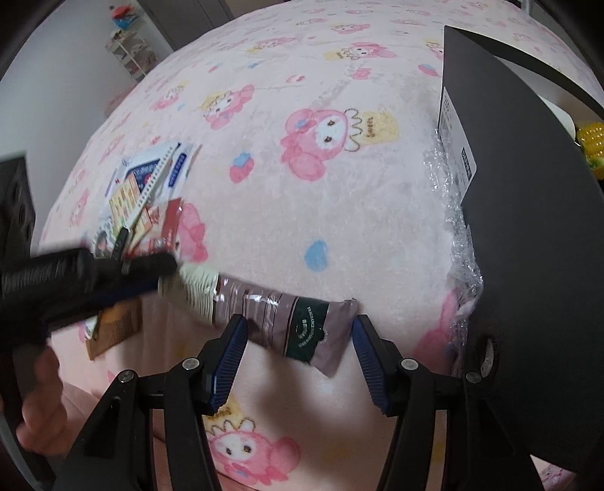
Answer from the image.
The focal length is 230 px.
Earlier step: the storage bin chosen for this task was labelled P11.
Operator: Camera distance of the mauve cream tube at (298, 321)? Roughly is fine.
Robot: 12 cm.
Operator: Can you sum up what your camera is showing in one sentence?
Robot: A mauve tube lies between my black gripper fingers on a pink cartoon-patterned cloth, with a black box on the right and a pile of small items on the left.
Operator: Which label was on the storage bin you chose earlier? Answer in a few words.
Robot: Label P11
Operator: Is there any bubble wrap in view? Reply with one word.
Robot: Yes
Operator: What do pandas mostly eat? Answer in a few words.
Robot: Mostly bamboo
